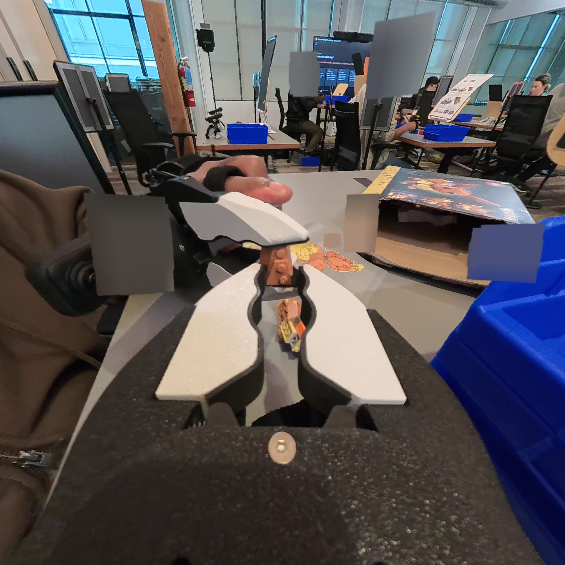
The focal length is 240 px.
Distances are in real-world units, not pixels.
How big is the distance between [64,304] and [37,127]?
741mm

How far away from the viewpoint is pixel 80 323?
0.271 m

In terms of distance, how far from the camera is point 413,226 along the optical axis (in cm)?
50.8

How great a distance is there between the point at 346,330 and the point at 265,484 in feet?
0.172

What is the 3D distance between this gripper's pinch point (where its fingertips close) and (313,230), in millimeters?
277

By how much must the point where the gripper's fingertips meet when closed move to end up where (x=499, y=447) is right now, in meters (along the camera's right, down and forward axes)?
(0.135, 0.111, 0.003)

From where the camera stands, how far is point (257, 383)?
0.076 metres

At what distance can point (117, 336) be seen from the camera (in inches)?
10.79

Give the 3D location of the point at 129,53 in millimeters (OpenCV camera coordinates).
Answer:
(-3127, -4679, 4848)

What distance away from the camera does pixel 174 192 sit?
0.156 m

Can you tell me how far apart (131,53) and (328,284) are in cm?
735.7

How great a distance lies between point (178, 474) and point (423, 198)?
0.502 meters

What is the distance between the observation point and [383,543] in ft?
0.127

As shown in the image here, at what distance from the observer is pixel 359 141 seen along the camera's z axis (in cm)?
204.5

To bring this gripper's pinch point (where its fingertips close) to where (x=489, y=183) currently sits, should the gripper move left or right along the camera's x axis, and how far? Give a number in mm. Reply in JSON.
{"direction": "right", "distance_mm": 447}

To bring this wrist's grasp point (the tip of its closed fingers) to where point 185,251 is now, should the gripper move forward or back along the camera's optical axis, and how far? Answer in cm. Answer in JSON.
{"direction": "forward", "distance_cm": 4.1}

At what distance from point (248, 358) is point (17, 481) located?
230 millimetres

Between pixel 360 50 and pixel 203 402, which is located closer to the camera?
pixel 203 402

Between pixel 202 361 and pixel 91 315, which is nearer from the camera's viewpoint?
pixel 202 361

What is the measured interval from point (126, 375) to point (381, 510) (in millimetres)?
69

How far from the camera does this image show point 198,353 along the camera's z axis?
75 millimetres

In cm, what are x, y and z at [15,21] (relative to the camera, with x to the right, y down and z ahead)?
(-244.0, -238.3, 216.8)

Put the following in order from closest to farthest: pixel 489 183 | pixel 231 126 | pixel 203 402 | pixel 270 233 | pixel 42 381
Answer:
pixel 203 402, pixel 270 233, pixel 42 381, pixel 489 183, pixel 231 126

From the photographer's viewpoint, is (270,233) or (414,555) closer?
(414,555)

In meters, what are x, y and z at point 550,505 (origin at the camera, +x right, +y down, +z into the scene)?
(0.143, 0.119, 0.126)

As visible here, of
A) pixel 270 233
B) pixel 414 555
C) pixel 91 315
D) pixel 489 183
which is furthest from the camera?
pixel 489 183

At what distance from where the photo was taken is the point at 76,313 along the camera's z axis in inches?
6.14
